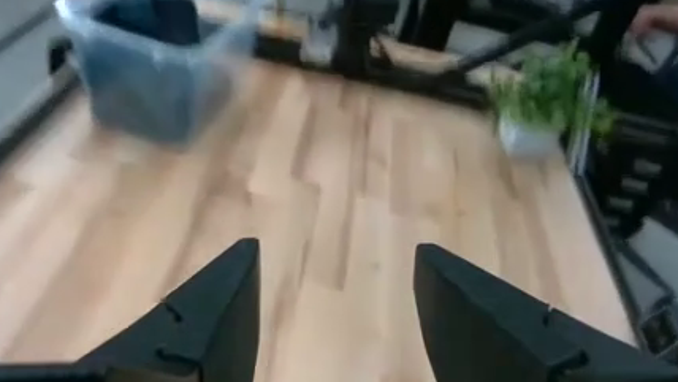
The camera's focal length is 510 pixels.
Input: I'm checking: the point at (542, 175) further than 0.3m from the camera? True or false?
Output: True
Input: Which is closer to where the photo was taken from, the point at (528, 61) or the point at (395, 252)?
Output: The point at (395, 252)
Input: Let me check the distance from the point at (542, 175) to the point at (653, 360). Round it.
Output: 0.68m
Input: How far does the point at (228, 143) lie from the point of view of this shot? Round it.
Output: 0.64m
